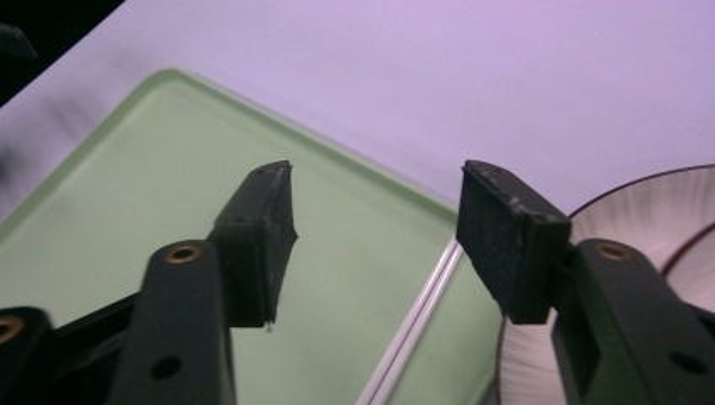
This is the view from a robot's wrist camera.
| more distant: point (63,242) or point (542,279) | point (63,242) |
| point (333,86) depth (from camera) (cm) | 28 |
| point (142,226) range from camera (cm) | 27 |
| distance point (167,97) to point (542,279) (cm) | 36 |
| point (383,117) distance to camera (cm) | 25 |
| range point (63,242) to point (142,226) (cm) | 8 |
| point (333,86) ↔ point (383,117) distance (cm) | 6 |
